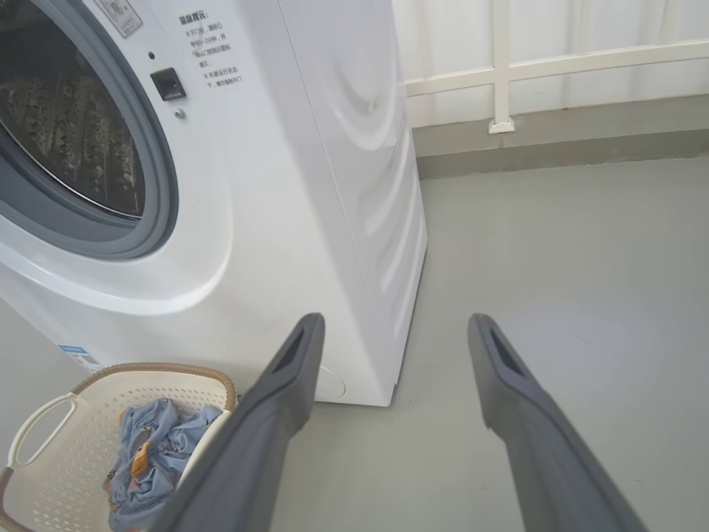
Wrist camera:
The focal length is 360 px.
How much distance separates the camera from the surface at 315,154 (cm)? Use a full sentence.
Looking through the camera, the surface at 315,154 is about 29.8 cm away.
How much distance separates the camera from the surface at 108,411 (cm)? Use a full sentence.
Looking through the camera, the surface at 108,411 is about 54.2 cm away.
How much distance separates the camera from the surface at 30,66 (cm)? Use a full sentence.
Looking through the camera, the surface at 30,66 is about 46.7 cm away.
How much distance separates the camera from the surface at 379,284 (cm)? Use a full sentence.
Looking through the camera, the surface at 379,284 is about 45.4 cm away.
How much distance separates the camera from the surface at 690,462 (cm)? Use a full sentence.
Looking through the camera, the surface at 690,462 is about 34.7 cm away.
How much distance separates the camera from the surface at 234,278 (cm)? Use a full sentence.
Looking through the camera, the surface at 234,278 is about 38.1 cm away.
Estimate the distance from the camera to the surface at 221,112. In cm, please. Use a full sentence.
The distance between the lens and the surface at 221,112 is 26.5 cm.
